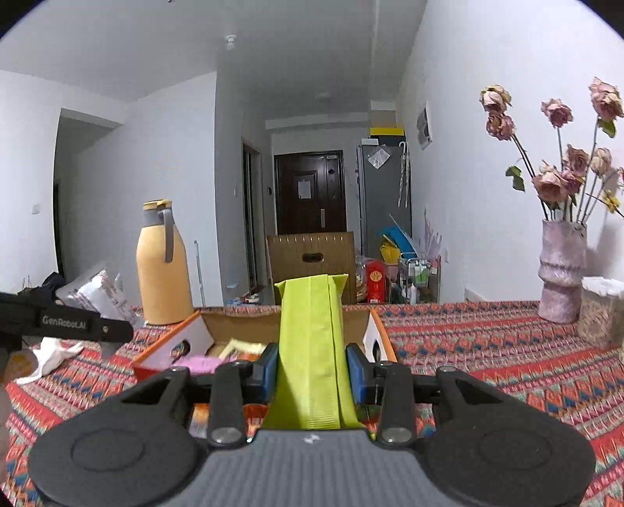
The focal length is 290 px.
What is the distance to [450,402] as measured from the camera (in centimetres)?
6.8

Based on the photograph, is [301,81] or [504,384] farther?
[301,81]

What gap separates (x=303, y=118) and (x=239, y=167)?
5.625ft

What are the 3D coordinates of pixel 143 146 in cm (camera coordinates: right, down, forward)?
(-194.3, -154.4, 265.0)

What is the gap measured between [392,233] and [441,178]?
0.914 meters

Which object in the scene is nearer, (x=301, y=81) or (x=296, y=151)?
(x=301, y=81)

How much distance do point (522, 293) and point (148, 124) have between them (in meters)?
3.665

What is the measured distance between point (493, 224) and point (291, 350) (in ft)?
4.279

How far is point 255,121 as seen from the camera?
12.497 ft

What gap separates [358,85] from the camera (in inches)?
120.67

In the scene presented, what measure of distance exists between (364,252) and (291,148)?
2.608 meters

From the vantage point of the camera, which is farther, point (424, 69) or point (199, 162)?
point (199, 162)

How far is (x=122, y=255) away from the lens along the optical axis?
2972mm

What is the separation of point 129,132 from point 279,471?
3840 mm

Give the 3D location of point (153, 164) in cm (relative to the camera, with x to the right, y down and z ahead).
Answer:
(-176.5, -129.6, 268.4)

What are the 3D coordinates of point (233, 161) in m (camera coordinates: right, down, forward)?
(-0.929, -1.402, 3.117)

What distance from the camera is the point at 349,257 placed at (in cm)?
127.9

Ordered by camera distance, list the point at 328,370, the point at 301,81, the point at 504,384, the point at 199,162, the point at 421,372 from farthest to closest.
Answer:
the point at 301,81 > the point at 199,162 > the point at 421,372 > the point at 504,384 > the point at 328,370

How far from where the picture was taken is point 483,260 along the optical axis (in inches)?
48.83

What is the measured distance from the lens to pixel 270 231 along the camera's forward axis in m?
4.703

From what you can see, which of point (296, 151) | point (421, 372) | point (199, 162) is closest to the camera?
point (421, 372)

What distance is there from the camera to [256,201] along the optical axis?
4.032m

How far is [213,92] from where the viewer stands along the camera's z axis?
2457mm
